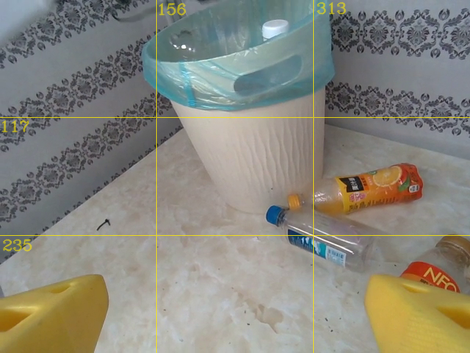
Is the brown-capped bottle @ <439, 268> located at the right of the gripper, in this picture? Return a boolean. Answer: True
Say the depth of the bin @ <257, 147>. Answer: Approx. 409 millimetres
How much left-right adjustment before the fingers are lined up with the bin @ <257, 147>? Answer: Right 32 millimetres
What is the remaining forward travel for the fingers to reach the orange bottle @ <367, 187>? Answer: Approx. 326 millimetres
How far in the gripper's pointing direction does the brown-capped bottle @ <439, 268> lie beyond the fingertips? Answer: Approx. 185 millimetres
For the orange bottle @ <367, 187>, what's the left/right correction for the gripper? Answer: Right 205 millimetres
